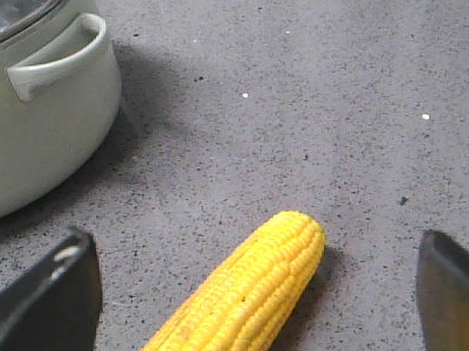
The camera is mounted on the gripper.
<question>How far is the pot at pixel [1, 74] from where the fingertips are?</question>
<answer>~27.8 centimeters</answer>
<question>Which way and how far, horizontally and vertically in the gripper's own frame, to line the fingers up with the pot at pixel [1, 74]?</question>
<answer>left: 15.1 centimeters, down: 2.7 centimeters</answer>
